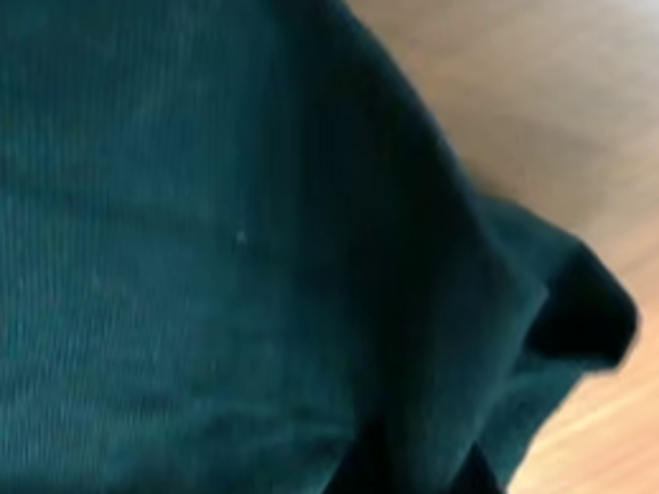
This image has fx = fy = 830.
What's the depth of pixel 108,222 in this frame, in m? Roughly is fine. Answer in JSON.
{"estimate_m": 0.08}
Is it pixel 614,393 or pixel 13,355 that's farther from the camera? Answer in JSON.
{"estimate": "pixel 614,393"}
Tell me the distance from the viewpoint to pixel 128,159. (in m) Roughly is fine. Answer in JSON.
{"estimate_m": 0.08}
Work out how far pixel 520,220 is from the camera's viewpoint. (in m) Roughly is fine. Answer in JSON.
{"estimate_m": 0.09}
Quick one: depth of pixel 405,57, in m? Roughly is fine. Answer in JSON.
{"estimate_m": 0.08}
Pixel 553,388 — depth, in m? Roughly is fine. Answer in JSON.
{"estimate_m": 0.11}
